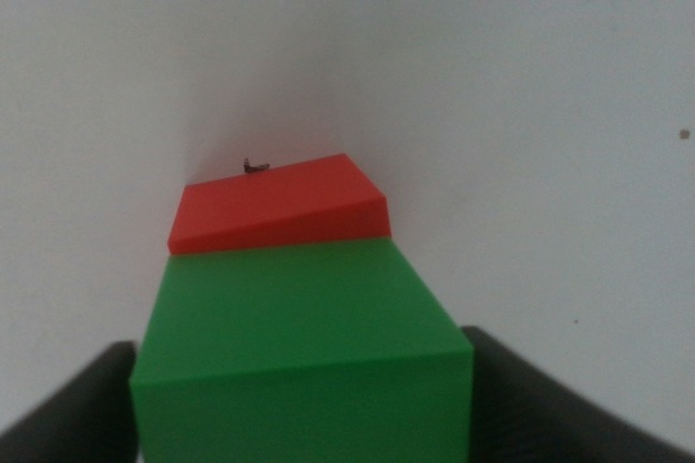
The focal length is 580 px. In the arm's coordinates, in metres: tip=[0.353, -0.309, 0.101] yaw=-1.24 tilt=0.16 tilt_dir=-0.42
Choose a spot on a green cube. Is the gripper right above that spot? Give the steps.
Green cube: at (303, 347)
Where the gripper would land: (307, 374)
Error right in the image ≈ -0.003 m
Error up in the image ≈ 0.018 m
Image right, in the arm's axes = (cos(yaw), sin(yaw)) = (cos(-1.24), sin(-1.24)) = (0.325, -0.946)
Image up, in the arm's axes = (-sin(yaw), cos(yaw)) = (0.946, 0.325)
Move = error right · image right + error up · image up = -0.003 · (0.325, -0.946) + 0.018 · (0.946, 0.325) = (0.016, 0.009) m
Target = tip + move = (0.353, -0.309) + (0.016, 0.009) = (0.369, -0.300) m
Length of the move = √(0.016² + 0.009²) = 0.018 m
Lined up (within 0.02 m)? 0.018 < 0.02, so yes
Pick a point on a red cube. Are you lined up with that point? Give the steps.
Red cube: at (277, 208)
Where the gripper would land: (307, 374)
Error right in the image ≈ -0.002 m
Error up in the image ≈ 0.030 m
Image right, in the arm's axes = (cos(yaw), sin(yaw)) = (cos(-1.24), sin(-1.24)) = (0.325, -0.946)
Image up, in the arm's axes = (-sin(yaw), cos(yaw)) = (0.946, 0.325)
Move = error right · image right + error up · image up = -0.002 · (0.325, -0.946) + 0.030 · (0.946, 0.325) = (0.028, 0.012) m
Target = tip + move = (0.353, -0.309) + (0.028, 0.012) = (0.381, -0.297) m
Length of the move = √(0.028² + 0.012²) = 0.030 m
Lined up (within 0.02 m)? 0.030 ≥ 0.02, so no
